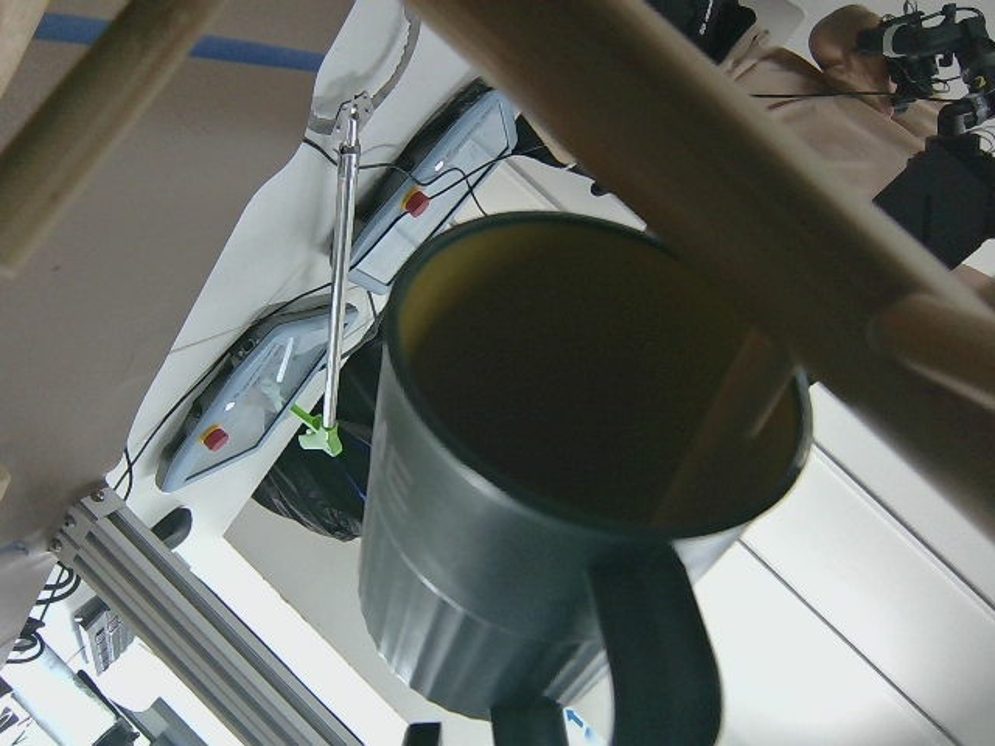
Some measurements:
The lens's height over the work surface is 21.0 centimeters.
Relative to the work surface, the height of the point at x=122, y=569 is 6.1 centimeters.
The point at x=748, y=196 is 21.0 centimeters above the work surface.
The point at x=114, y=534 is 3.9 centimeters above the work surface.
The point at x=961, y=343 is 24.2 centimeters above the work surface.
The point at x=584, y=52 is 17.8 centimeters above the work surface.
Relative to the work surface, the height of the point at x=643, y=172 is 19.6 centimeters.
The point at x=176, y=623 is 11.9 centimeters above the work surface.
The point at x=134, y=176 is 0.0 centimeters above the work surface.
